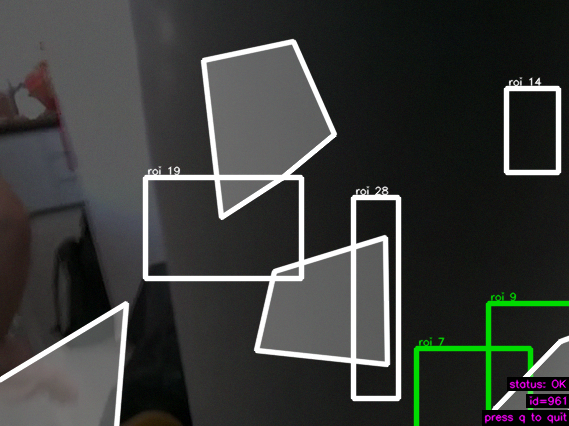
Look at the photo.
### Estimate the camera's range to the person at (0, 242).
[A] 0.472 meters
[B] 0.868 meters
B

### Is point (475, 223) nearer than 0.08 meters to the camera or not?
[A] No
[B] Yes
B

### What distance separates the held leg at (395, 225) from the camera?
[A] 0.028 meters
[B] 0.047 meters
B

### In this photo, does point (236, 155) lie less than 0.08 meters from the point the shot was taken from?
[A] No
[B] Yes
B

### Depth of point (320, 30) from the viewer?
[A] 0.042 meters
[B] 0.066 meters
A

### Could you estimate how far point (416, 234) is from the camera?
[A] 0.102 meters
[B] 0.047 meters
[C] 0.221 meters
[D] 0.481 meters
B

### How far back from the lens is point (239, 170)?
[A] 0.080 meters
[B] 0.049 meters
B

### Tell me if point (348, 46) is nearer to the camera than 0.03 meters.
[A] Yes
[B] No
B

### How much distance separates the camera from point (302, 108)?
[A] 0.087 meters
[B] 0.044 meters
B

